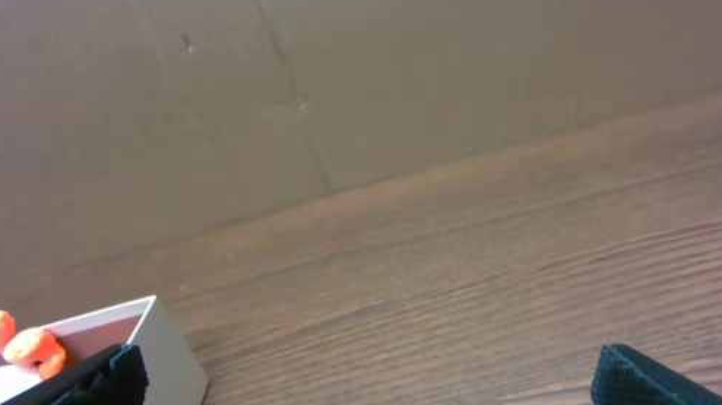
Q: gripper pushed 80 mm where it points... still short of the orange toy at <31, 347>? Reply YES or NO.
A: YES
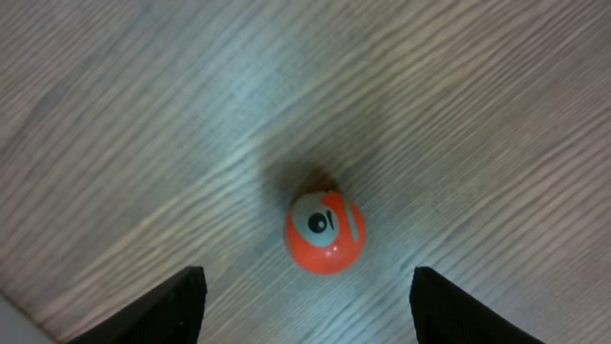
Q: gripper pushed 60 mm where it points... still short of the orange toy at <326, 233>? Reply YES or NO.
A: YES
